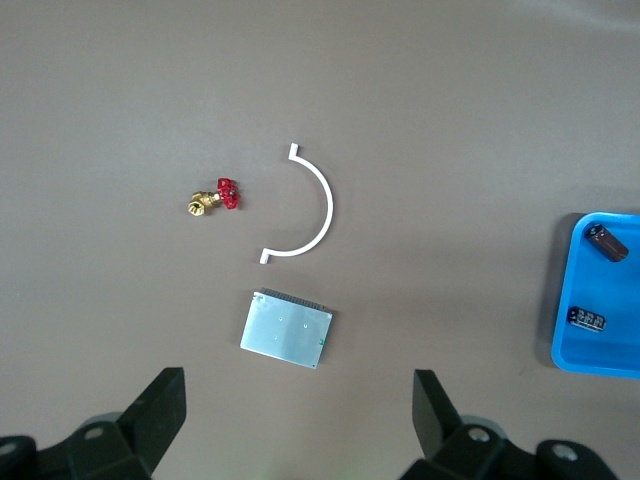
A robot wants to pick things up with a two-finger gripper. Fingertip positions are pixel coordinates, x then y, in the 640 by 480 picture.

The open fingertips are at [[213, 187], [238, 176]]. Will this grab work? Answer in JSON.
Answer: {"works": true}

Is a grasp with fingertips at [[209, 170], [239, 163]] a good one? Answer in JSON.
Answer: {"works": false, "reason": "misses"}

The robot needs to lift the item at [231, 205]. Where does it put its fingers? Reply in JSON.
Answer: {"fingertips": [[220, 167], [238, 218]]}

